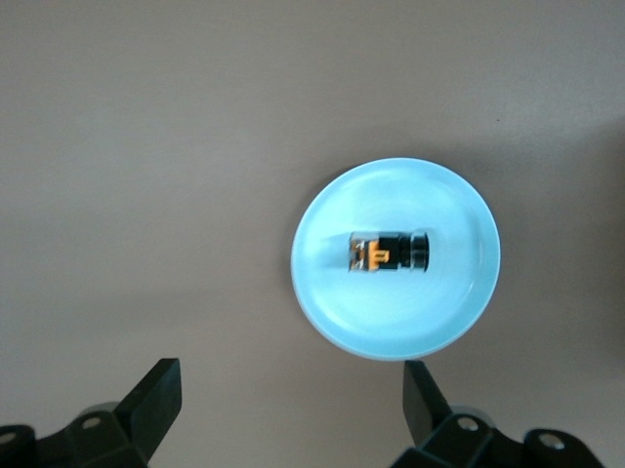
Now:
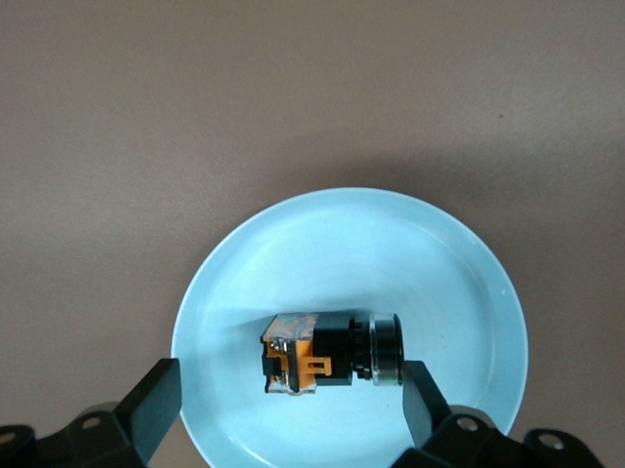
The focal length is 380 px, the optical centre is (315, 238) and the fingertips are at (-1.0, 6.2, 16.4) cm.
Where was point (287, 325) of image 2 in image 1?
[363, 234]
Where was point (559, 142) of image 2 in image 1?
[532, 138]
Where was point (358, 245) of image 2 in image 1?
[405, 193]
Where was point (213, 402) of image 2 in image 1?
[312, 282]
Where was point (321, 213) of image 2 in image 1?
[384, 172]
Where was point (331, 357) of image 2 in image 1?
[389, 251]
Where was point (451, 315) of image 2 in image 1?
[457, 238]
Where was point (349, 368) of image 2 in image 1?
[397, 260]
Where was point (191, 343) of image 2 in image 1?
[302, 246]
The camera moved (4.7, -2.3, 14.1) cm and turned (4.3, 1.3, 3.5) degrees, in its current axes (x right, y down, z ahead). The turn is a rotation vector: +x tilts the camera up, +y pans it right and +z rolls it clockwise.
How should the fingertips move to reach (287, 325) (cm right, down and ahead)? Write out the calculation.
Same point in image 1: (363, 234)
Lens distortion: small
Without the rotation = (363, 234) rotated by (-4.3, -1.3, -3.5) degrees = (355, 260)
Disparity in x = 355 − 287 = 68 px
Pixels from centre = 355 − 315 = 40 px
Depth = (focal length × move right − pixels from centre × move ahead) / disparity = (380 × 4.7 − 40 × 14.1) / 68 = (1786 − 564) / 68 = 1222 / 68 = 18.0 cm
Right of the camera = (x − centre x) × depth / focal length = (287 − 315) × 18.0 / 380 = -1.3 cm
Down from the camera = (y − centre y) × depth / focal length = (325 − 238) × 18.0 / 380 = 4.1 cm
Offset = (right, down, depth) − fingertips = (-1.3, 4.1, 18.0) − (-1.0, 6.2, 16.4) = (-0.3, -2.1, 1.6) cm
Would the fingertips close on that exact spot? no
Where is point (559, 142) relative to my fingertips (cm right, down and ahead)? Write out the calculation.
Same point in image 1: (532, 138)
Lens distortion: small
Without the rotation = (532, 138) rotated by (-4.3, -1.3, -3.5) degrees = (512, 157)
Disparity in x = 512 − 559 = -47 px
Pixels from centre = 512 − 315 = 197 px
Depth = (focal length × move right − pixels from centre × move ahead) / disparity = (380 × 4.7 − 197 × 14.1) / (-47) = (1786 − 2777.7) / (-47) = -991.7 / (-47) = 21.1 cm
Right of the camera ≈ 13.7 cm
Down from the camera ≈ -5.4 cm
Offset = (right, down, depth) − fingertips = (13.7, -5.4, 21.1) − (-1.0, 6.2, 16.4) = (14.7, -11.6, 4.7) cm
Would the fingertips close on that exact spot? no
